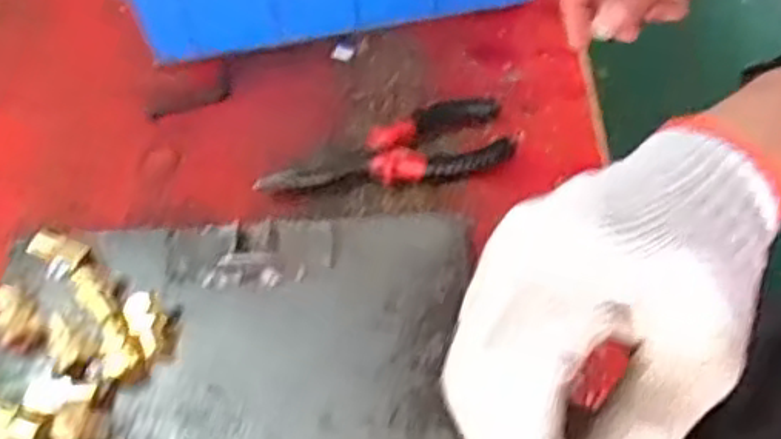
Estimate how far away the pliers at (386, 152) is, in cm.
55.1
